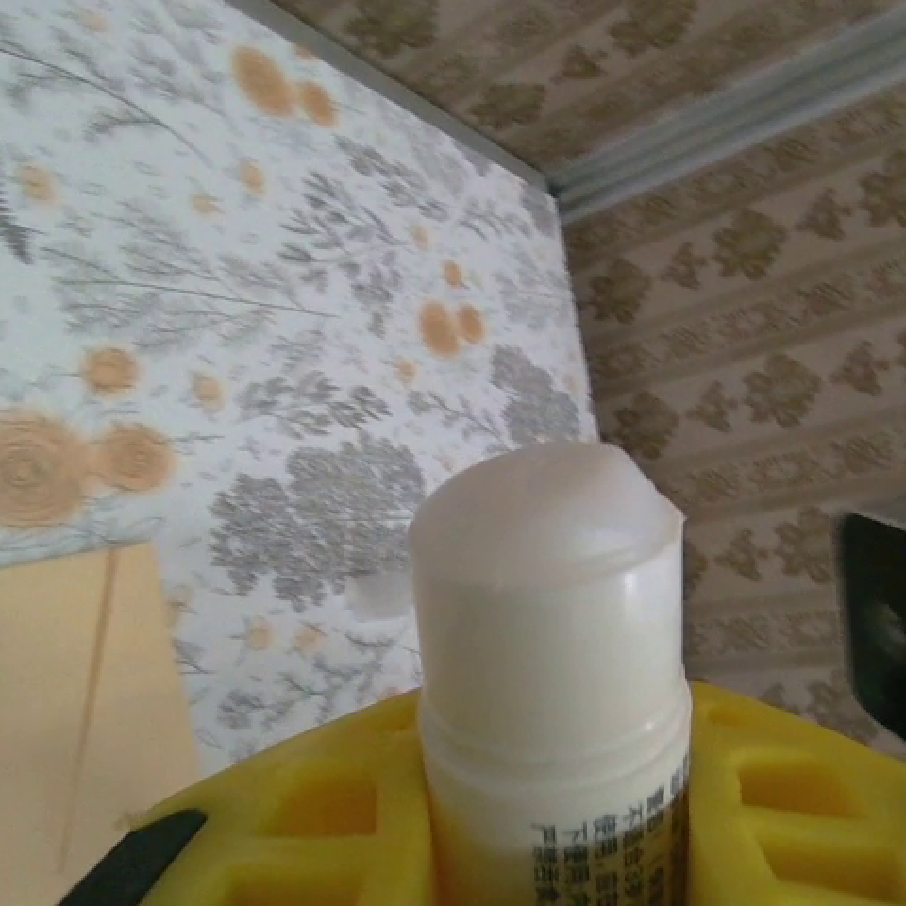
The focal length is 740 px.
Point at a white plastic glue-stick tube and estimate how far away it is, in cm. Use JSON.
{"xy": [555, 706], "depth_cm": 5.5}
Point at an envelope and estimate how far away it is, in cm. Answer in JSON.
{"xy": [65, 735], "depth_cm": 26.7}
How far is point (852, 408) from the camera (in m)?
0.633
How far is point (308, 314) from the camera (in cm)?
41.5
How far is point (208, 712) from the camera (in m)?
0.316
